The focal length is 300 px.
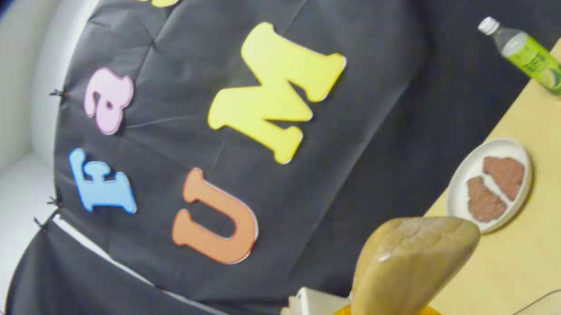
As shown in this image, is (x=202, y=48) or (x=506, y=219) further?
(x=202, y=48)

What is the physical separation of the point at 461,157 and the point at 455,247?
726 mm

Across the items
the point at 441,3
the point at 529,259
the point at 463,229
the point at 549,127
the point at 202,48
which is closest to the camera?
the point at 463,229

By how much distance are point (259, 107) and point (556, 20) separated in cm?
87.4

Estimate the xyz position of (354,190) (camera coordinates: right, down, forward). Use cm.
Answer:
(19.8, 10.1, 75.9)

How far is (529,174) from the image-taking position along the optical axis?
33.6cm

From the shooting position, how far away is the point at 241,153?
82.7 cm

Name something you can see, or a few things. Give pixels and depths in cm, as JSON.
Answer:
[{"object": "green bottle", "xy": [535, 59], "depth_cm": 29.3}, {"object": "wooden spoon", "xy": [413, 273], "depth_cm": 6.9}]

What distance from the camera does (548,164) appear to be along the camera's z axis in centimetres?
31.2

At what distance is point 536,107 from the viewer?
0.392 m

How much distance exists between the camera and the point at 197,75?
2.603 feet

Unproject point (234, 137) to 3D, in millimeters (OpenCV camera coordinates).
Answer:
(-135, -66, 820)

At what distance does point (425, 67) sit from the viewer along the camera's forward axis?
0.612 m

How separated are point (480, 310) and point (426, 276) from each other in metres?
0.416

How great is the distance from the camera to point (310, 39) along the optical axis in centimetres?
68.1

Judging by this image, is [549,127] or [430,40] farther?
[430,40]

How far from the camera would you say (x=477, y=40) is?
1.780 feet

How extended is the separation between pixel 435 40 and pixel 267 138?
0.520 metres
